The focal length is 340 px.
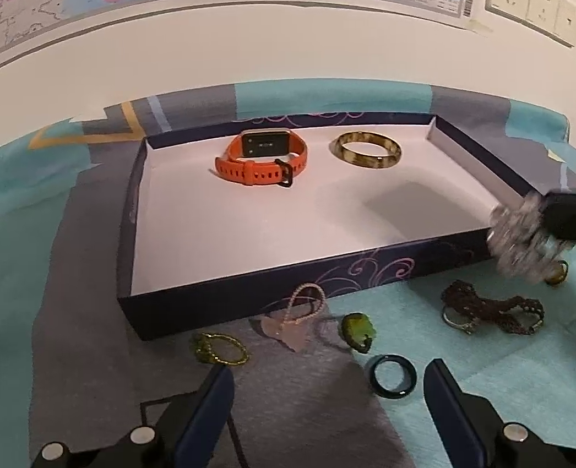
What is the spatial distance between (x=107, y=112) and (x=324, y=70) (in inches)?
9.81

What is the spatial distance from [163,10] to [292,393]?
362 millimetres

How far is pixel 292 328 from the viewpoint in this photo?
6.41 inches

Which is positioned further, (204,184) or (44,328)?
(204,184)

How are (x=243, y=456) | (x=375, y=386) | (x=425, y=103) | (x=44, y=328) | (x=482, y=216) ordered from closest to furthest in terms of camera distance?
(x=243, y=456)
(x=375, y=386)
(x=44, y=328)
(x=482, y=216)
(x=425, y=103)

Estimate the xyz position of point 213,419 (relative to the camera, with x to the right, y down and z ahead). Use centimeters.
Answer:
(-2.4, 5.4, 8.8)

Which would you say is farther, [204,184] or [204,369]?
[204,184]

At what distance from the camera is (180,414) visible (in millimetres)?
80

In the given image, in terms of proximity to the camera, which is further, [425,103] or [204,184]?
[425,103]

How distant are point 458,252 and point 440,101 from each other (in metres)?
0.318

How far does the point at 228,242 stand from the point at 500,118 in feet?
1.597

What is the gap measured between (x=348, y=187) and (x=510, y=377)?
178 mm

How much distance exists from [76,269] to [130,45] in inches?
9.62

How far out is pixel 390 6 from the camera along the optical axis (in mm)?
334

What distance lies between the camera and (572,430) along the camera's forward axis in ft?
0.340

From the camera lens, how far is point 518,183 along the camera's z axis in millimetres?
242

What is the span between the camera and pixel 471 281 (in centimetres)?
18.7

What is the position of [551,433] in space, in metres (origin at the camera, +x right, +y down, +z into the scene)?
(0.128, 0.095, 0.106)

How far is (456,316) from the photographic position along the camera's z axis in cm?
16.6

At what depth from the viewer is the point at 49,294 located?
0.175m

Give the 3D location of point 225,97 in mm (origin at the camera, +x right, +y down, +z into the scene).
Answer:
(-70, -148, 343)

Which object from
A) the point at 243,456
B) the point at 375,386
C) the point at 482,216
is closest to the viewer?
the point at 243,456

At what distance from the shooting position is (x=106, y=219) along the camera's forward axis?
22.9cm
